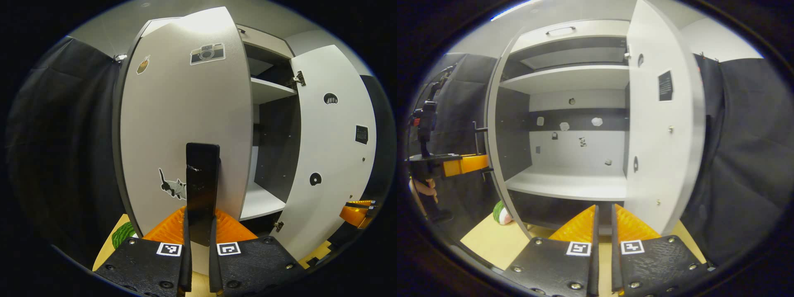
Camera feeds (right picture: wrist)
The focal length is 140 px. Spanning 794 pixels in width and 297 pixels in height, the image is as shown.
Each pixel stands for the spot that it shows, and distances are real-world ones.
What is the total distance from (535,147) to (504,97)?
32.9 cm

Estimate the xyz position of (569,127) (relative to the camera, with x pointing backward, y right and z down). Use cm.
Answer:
(-59.8, -12.2, -11.0)

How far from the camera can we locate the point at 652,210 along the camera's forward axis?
13.8 cm

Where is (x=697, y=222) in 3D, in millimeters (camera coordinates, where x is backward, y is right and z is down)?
(-734, 900, 755)

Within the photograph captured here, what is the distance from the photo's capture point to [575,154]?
2.048 feet

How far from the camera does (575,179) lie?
482mm

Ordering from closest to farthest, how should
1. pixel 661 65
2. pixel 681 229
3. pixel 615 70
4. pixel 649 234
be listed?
pixel 649 234 < pixel 661 65 < pixel 615 70 < pixel 681 229

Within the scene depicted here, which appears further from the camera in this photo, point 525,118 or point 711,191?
point 711,191

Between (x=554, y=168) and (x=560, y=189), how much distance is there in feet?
0.73

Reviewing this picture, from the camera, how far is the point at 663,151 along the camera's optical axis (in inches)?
4.88

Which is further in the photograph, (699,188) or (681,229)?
(699,188)

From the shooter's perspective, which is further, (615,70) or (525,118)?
(525,118)

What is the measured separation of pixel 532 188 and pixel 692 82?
0.49 m

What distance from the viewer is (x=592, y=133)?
23.51 inches

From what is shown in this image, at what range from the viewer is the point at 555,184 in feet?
1.44

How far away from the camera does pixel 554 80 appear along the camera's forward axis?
1.321 feet

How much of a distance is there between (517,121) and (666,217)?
62.9 cm

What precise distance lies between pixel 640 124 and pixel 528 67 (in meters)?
0.65

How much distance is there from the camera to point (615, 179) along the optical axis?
0.48 meters

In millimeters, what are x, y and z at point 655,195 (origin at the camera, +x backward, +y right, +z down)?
(-138, 71, 65)

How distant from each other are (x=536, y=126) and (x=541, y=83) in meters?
0.26

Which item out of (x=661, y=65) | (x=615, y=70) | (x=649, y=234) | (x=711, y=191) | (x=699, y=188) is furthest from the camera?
(x=699, y=188)

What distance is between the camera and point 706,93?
0.57 meters
